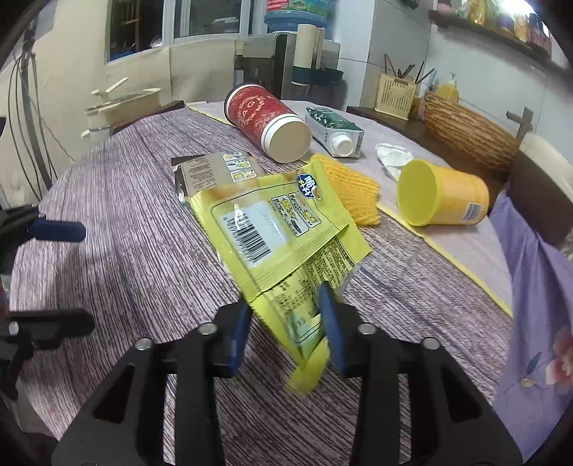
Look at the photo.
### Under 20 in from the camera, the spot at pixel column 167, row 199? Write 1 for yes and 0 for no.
1

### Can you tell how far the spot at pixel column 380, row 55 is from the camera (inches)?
22.1 in

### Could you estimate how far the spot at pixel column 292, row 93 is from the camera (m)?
0.688 m

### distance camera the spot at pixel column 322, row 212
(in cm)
14.8 cm

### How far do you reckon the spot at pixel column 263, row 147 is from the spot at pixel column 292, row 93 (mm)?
585 mm

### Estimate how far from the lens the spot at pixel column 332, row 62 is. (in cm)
68.0 cm

